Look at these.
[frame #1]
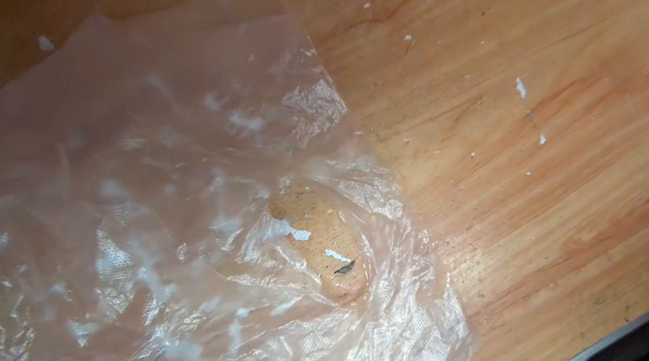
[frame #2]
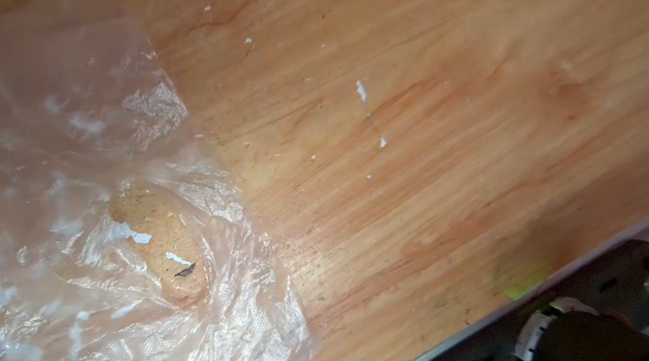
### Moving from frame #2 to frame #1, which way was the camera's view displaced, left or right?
left

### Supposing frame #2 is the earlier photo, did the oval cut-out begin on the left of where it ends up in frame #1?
yes

